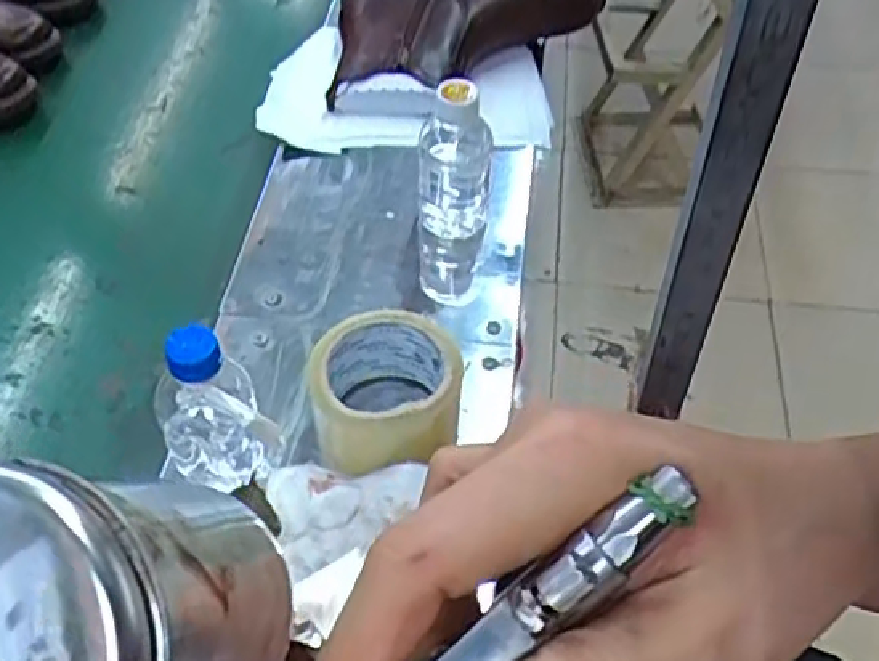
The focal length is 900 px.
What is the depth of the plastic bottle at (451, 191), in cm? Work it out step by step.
Endpoints: (455, 78), (455, 304)
Real size ≈ 20.3 cm
Size in the image = 304 − 78 = 226 px
Distance = focal length × real size ÷ size in the image = 900 × 20.3 ÷ 226 = 80.8 cm
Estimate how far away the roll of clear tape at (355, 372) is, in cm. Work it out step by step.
Endpoints: (380, 308), (380, 468)
Real size ≈ 11.2 cm
Size in the image = 468 − 308 = 160 px
Distance = focal length × real size ÷ size in the image = 900 × 11.2 ÷ 160 = 63.0 cm
